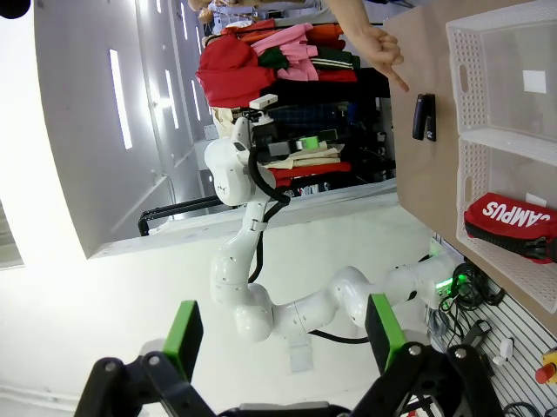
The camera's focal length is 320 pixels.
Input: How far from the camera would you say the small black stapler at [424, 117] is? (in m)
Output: roughly 0.7 m
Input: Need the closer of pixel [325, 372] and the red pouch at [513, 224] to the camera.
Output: the red pouch at [513, 224]
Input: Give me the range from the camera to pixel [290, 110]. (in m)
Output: roughly 1.9 m
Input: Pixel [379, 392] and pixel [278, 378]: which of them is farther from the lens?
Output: pixel [278, 378]
